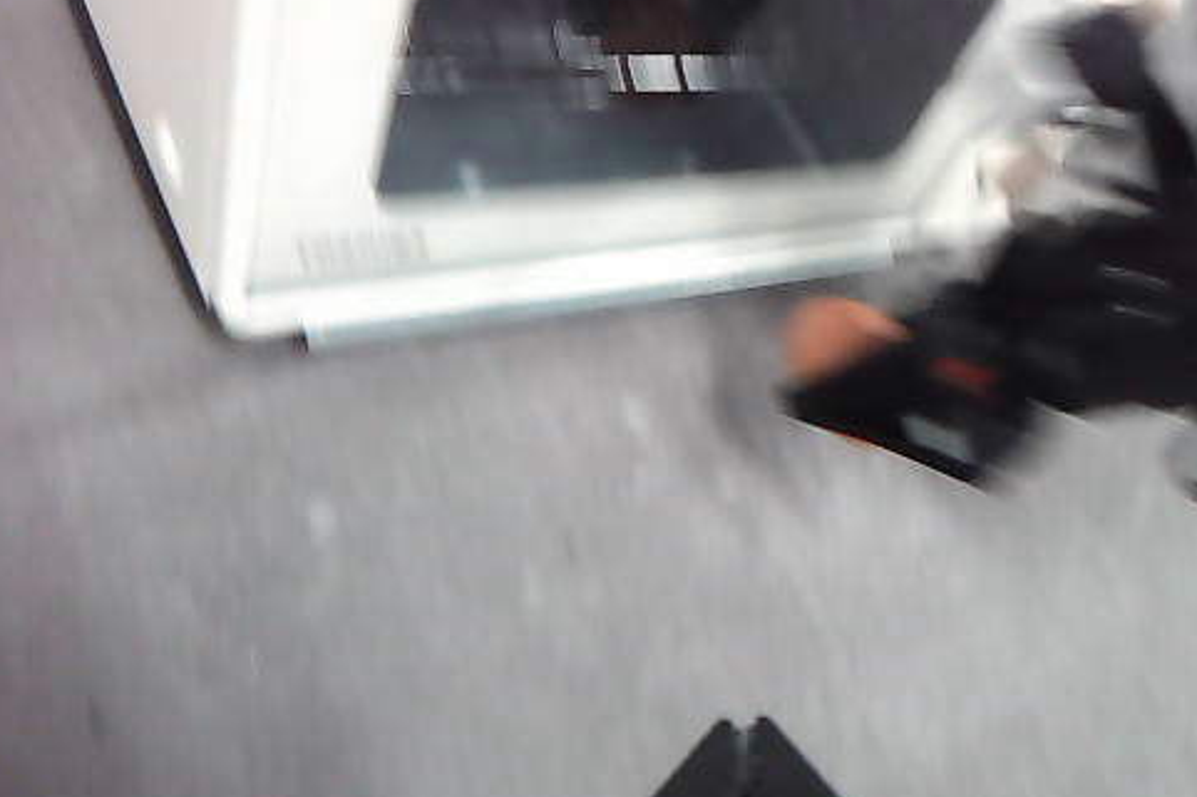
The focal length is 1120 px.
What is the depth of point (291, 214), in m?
0.327
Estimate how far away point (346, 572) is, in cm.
35.3
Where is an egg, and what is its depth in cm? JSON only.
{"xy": [845, 343], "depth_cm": 38.9}
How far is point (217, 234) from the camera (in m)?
0.328
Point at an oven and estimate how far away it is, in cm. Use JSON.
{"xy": [284, 157], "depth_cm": 30.7}
